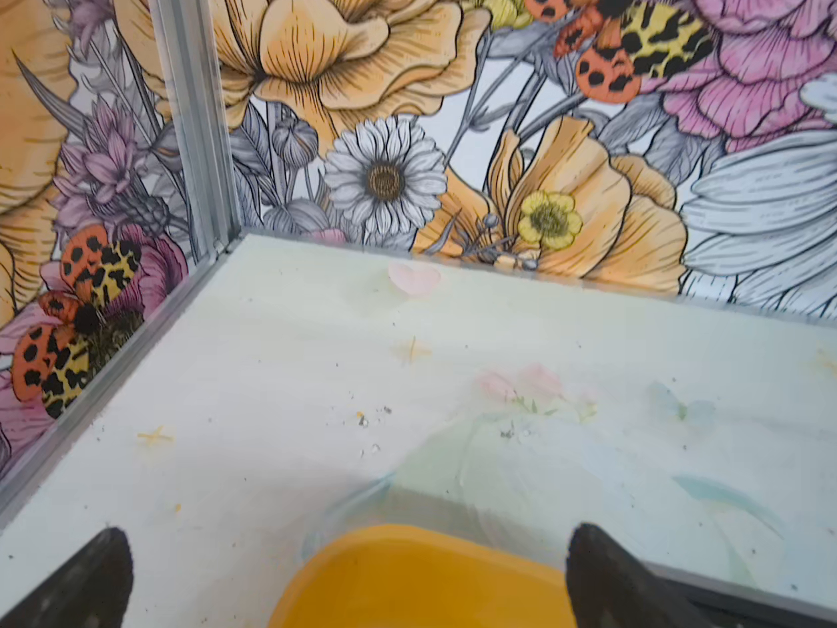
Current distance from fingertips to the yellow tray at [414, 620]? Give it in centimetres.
14.1 cm.
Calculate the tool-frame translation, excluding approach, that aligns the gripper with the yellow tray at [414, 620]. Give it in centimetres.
Right: 3.0 cm, then down: 12.4 cm.
